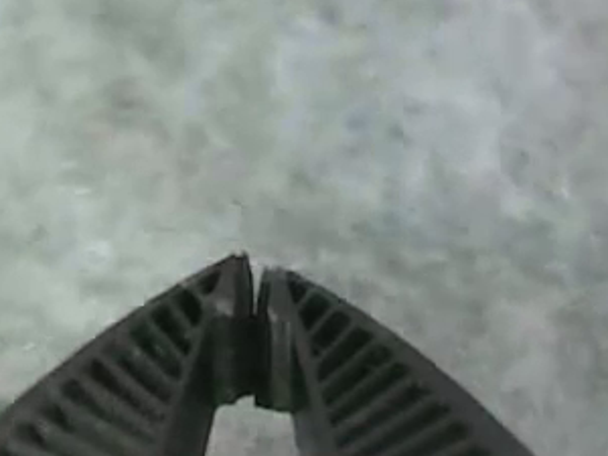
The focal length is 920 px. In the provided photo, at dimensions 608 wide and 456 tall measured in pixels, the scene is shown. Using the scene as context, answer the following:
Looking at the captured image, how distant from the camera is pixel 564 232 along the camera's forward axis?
149mm

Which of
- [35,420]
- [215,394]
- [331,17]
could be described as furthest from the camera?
[331,17]

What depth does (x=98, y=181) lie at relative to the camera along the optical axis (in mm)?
138

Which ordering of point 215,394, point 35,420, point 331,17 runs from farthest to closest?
point 331,17, point 215,394, point 35,420

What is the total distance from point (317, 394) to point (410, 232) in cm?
4.5

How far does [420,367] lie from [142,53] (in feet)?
0.209

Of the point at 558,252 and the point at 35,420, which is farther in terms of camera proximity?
the point at 558,252

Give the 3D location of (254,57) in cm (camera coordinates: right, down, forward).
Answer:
(-0.8, -2.6, 14.0)

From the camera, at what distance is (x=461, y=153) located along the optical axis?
5.74 inches

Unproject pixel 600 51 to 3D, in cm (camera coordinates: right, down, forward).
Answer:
(4.8, -2.9, 14.8)

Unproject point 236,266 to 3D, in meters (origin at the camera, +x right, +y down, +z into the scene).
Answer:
(-0.009, 0.005, 0.127)

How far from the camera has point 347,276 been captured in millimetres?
144

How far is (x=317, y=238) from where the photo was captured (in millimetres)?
143

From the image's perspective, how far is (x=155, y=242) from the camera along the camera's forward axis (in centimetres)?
13.9

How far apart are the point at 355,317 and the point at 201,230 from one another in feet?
0.110

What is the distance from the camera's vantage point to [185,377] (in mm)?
107

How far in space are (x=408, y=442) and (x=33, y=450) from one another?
38mm

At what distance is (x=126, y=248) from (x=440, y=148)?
51mm

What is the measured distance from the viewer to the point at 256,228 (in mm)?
142

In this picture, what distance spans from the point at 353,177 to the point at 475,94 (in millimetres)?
24

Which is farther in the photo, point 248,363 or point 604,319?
point 604,319

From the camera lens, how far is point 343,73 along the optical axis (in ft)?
0.467

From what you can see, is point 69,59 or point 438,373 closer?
point 438,373
